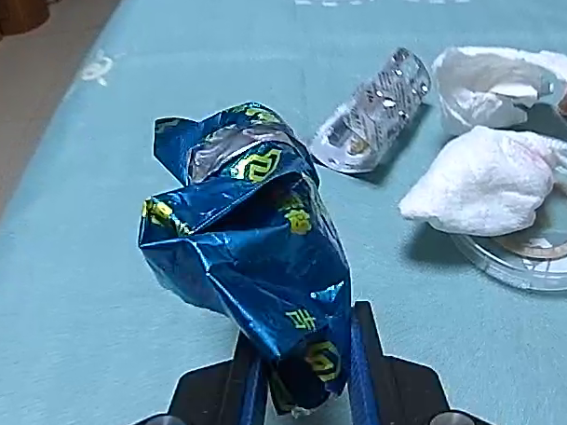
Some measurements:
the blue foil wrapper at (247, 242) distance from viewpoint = 9.8 cm.
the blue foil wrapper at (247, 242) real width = 3.4 cm.
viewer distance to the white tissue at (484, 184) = 21.8 cm.
